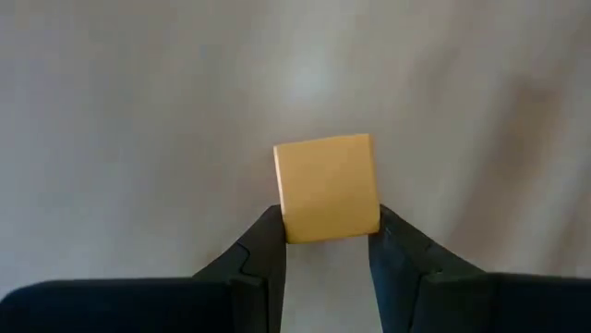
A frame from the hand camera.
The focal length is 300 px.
The distance from the camera to the yellow cube at (x=327, y=188) is nine centimetres.
Of pixel (x=168, y=133) and pixel (x=357, y=269), nearest the camera position is pixel (x=168, y=133).
Of the pair pixel (x=526, y=70) and pixel (x=387, y=275), the one farther out is pixel (x=526, y=70).
By my estimate, pixel (x=354, y=21) is thirteen centimetres from the camera.
In camera coordinates, pixel (x=116, y=83) has a depth of eleven centimetres.
The camera sees pixel (x=371, y=250) at a depth of nine centimetres.
From pixel (x=116, y=83) to pixel (x=371, y=250) it is eleven centimetres.
A string stretched from pixel (x=168, y=133) to the yellow cube at (x=327, y=188) would measure seven centimetres.
